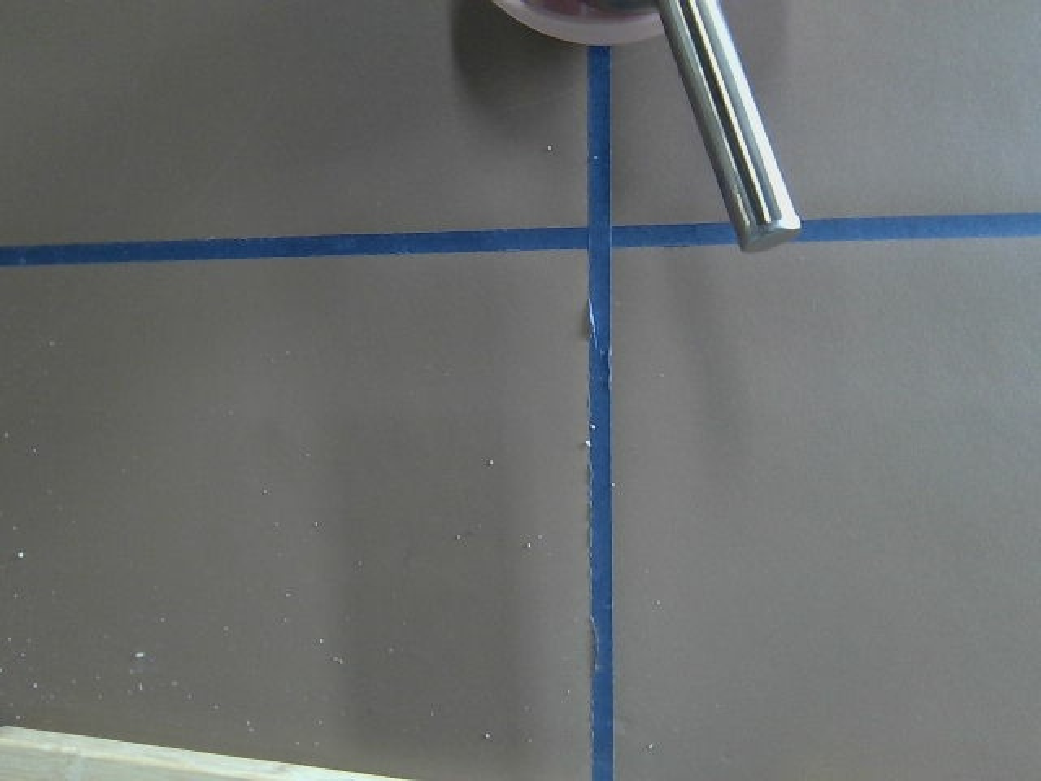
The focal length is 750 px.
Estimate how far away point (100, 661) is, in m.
0.38
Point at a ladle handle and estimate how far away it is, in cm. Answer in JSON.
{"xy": [765, 218], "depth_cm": 22.8}
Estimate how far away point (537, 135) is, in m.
0.35
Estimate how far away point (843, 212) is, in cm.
33.5
